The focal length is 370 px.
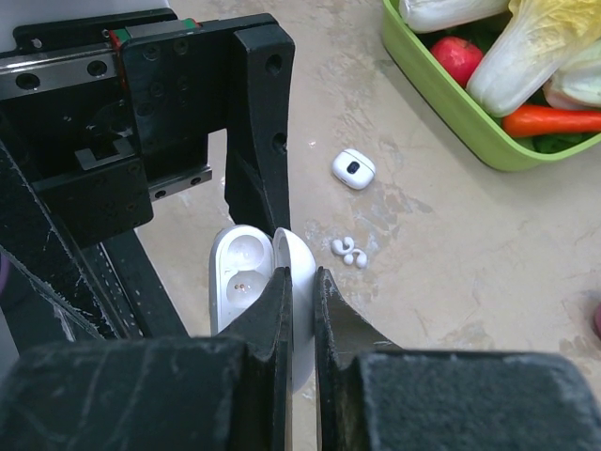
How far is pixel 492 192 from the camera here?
50.8 centimetres

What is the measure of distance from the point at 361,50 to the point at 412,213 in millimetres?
277

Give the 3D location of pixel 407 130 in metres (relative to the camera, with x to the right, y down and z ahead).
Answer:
(0.142, -0.145, 0.527)

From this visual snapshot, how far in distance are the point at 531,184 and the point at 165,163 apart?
1.691 feet

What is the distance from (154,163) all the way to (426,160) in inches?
16.38

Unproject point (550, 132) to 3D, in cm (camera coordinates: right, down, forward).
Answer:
(31.7, -12.9, 47.6)

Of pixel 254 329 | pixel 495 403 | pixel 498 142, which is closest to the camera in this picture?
pixel 495 403

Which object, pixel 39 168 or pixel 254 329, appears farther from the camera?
pixel 39 168

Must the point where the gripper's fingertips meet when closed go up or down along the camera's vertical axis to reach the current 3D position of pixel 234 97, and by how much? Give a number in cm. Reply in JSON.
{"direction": "up", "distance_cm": 7.2}

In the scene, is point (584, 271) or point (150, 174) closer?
point (150, 174)

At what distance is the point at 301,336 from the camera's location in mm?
131

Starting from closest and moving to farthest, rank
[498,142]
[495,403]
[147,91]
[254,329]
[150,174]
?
1. [495,403]
2. [254,329]
3. [147,91]
4. [150,174]
5. [498,142]

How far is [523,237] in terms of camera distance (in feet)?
1.606

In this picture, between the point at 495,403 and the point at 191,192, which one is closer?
the point at 495,403

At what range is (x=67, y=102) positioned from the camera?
0.425 feet

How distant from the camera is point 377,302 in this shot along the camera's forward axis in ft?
1.434

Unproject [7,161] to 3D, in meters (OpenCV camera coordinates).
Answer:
(-0.089, -0.021, 0.108)

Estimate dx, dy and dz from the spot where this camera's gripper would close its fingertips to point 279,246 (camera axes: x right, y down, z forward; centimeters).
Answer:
(-1.0, -1.2, 0.0)

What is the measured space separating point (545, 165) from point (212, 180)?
0.473 meters

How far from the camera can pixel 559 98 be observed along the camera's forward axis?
461 mm

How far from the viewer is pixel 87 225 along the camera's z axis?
0.547 ft

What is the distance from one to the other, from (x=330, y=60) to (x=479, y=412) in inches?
23.30

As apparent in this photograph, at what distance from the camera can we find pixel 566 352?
0.442 meters

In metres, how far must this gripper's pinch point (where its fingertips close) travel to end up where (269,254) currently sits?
0.017

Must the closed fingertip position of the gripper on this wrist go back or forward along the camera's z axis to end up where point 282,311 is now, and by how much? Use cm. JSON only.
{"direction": "back", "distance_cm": 5.2}

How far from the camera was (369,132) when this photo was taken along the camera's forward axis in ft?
1.702
